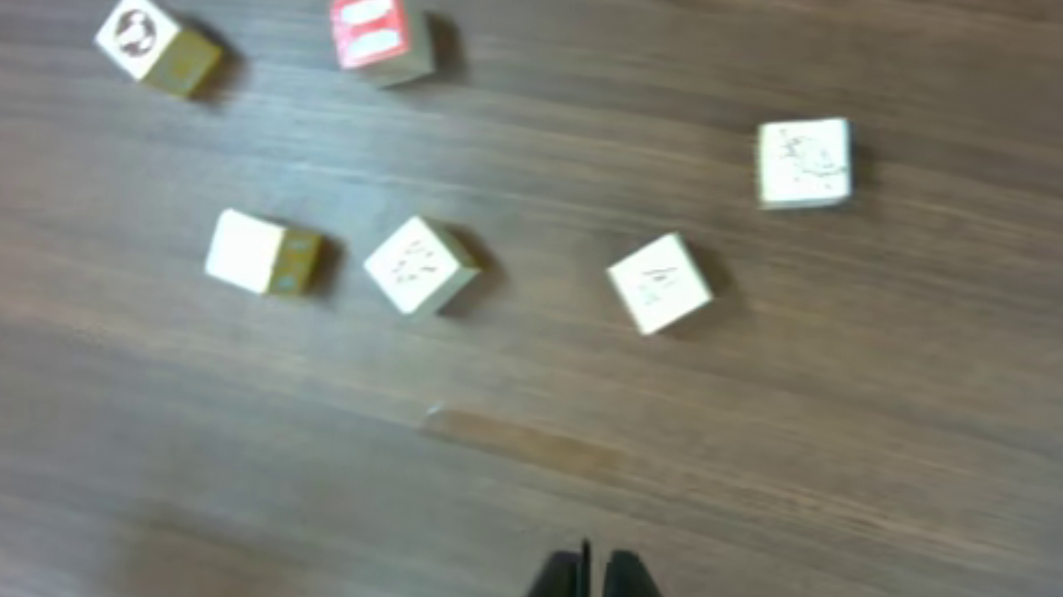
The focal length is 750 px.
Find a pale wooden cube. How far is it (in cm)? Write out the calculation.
Location: (660, 282)
Opposite edges: (624, 304), (695, 264)
Apparent size = √((695 − 624)² + (304 − 264)²) = 81 px
Physical size ≈ 3.2 cm
Depth = focal length × physical size ÷ apparent size = 750 × 3.2 ÷ 81 = 29.6 cm
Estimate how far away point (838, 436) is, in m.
0.314
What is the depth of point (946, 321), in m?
0.309
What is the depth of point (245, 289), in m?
0.348
